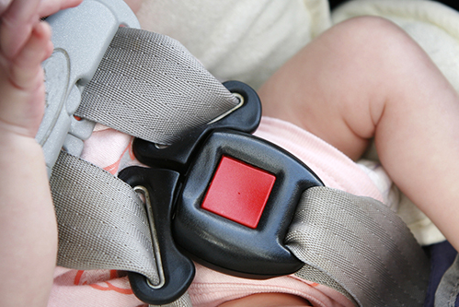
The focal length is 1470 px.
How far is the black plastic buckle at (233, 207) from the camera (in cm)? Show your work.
Edge pixels: (230, 80), (230, 274)
Real size ≈ 8.4 cm
Size in the image = 274 - 80 = 194 px
Distance from the camera = focal length * real size / size in the image = 1470 * 8.4 / 194 = 63.6 cm
